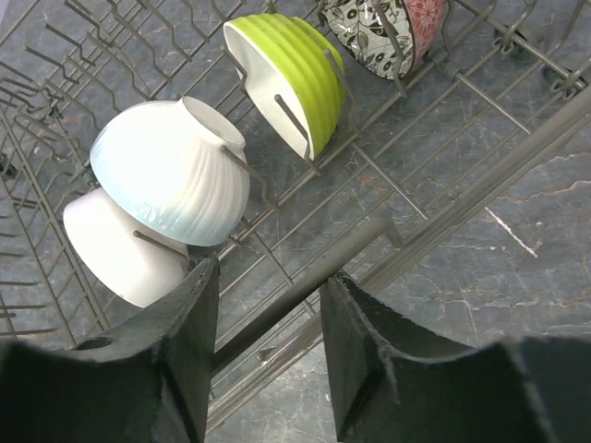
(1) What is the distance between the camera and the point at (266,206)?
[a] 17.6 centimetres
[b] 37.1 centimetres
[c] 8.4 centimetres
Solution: b
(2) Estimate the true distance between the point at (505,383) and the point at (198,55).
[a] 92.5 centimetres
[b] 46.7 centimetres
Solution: b
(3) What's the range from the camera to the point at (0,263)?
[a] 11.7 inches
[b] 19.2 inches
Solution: b
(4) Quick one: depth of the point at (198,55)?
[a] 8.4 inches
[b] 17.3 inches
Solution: b
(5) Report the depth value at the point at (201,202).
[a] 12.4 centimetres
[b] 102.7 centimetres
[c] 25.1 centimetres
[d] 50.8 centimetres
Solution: c
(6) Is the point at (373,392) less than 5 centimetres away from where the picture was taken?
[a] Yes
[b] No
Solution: b
